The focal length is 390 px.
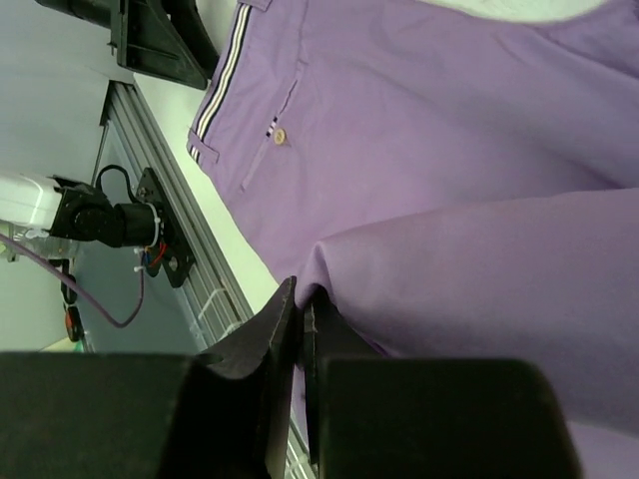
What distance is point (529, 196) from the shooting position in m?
0.227

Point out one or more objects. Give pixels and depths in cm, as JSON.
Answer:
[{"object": "trousers", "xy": [429, 130], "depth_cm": 26.4}, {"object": "waistband", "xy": [225, 75], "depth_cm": 40.7}]

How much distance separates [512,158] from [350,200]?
122 millimetres

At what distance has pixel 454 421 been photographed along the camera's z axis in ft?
0.103

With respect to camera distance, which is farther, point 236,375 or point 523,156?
point 523,156

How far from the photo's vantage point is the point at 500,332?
122 millimetres

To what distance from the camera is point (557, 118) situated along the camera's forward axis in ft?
0.704

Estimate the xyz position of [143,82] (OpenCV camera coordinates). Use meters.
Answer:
(-0.288, -0.267, 0.633)

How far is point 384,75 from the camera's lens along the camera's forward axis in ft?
0.937

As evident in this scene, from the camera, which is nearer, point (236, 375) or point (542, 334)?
point (236, 375)

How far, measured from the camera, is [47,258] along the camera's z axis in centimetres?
88.3

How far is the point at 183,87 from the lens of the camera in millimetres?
535

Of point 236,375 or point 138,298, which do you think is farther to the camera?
point 138,298

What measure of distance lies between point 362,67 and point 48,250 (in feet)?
2.868

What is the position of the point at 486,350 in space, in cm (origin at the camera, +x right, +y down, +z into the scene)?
(5.3, 3.3, 12.3)

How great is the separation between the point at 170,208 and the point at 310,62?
327 millimetres

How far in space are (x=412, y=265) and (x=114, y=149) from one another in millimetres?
761

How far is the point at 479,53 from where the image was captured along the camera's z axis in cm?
23.8
